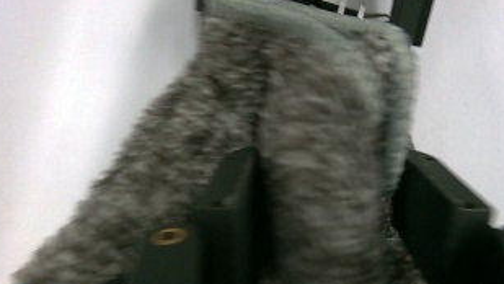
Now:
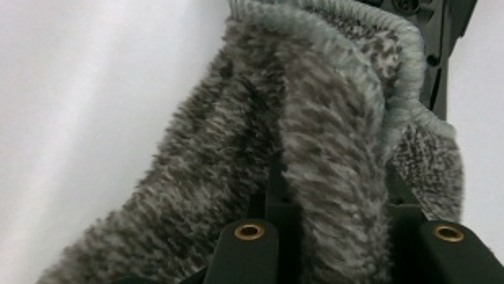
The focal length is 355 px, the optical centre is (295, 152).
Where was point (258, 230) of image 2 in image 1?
on the gripper
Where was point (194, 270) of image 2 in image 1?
out of view
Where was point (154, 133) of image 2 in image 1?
hidden
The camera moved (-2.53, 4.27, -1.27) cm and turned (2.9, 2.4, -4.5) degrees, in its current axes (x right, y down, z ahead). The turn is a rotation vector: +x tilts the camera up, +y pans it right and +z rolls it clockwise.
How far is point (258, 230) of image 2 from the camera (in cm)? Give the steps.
Match in image 1: it moves with the camera, so can't triangulate
Depth ~ 7.3 cm
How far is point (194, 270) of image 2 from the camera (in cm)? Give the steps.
Match in image 1: out of view, so can't triangulate
Depth ~ 10.0 cm
